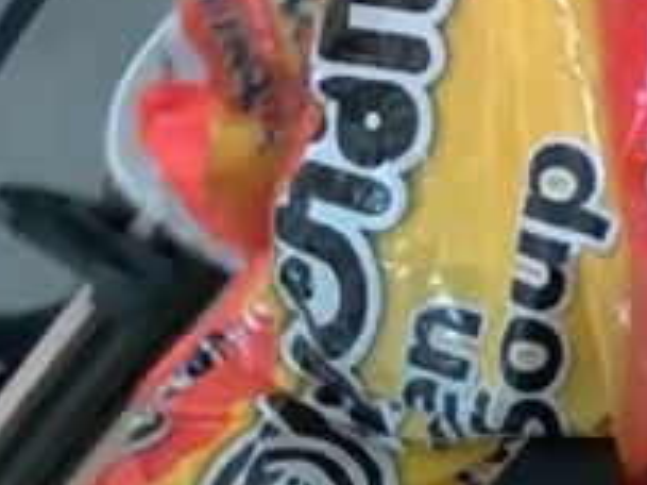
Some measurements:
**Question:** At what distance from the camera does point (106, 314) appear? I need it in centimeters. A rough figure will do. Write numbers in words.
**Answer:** thirty-four centimetres

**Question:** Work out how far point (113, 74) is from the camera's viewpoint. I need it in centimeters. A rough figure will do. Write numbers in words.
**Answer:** one hundred seventy-two centimetres

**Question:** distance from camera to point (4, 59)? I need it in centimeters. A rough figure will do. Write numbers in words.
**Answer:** one hundred eighty-eight centimetres

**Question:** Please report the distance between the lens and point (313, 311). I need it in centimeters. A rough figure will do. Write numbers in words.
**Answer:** ten centimetres

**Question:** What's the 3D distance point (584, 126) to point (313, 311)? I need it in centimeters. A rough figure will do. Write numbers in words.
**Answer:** three centimetres

